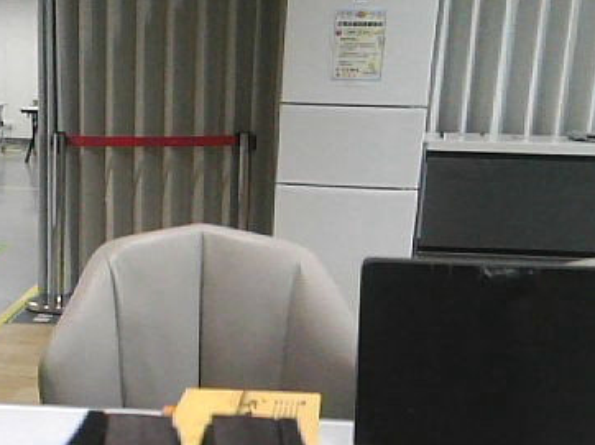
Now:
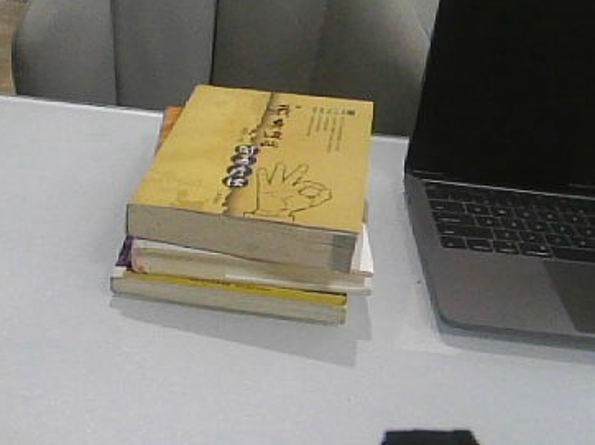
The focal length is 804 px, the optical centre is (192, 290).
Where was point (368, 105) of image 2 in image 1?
[316, 396]
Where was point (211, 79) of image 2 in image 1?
[199, 383]
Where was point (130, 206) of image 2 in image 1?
out of view
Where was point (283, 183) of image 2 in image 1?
out of view
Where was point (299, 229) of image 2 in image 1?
out of view
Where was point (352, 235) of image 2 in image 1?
out of view
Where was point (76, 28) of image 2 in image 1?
[89, 351]
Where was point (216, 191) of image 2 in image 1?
out of view
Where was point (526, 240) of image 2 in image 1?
out of view
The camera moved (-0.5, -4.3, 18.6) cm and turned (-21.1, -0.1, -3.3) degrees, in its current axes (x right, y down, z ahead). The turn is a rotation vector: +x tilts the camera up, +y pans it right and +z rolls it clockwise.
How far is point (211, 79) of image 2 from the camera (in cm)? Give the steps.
Match in image 1: (199, 383)
Lens distortion: small
With the camera's turn undone = (199, 383) rotated by (21.1, 0.1, 3.3) degrees = (204, 83)
Disparity in x = 204 - 211 = -7 px, too small to triangulate
Depth by eye ≈ 104.8 cm
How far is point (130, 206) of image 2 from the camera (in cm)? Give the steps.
Match in image 1: out of view, so can't triangulate
Depth by eye ≈ 50.4 cm
